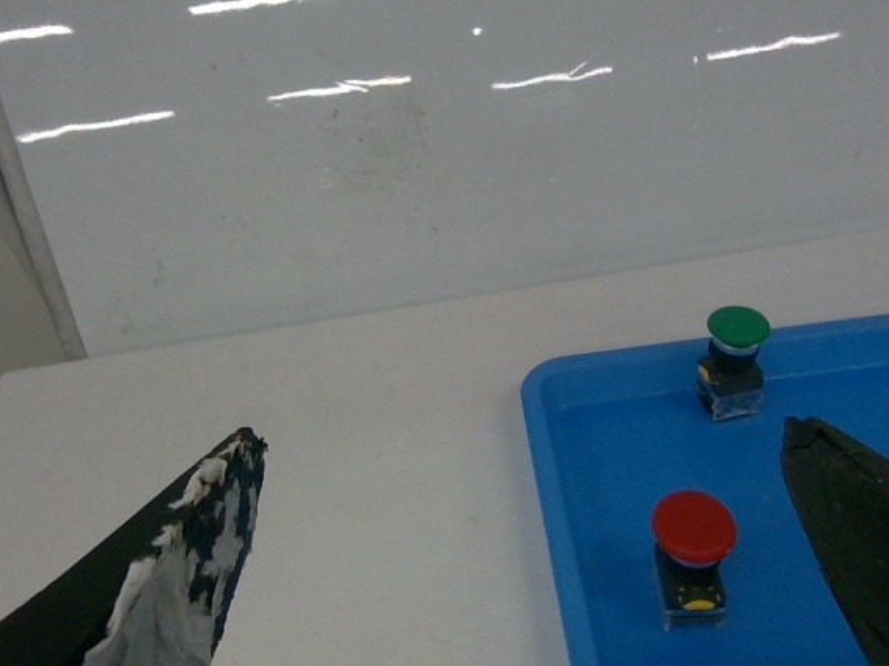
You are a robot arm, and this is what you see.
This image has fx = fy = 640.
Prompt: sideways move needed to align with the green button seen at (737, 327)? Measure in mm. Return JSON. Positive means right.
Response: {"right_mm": 158}

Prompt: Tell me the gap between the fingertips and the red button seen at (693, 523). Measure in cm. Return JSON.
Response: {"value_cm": 22.8}

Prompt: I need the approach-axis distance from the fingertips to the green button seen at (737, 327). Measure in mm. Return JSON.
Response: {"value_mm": 260}

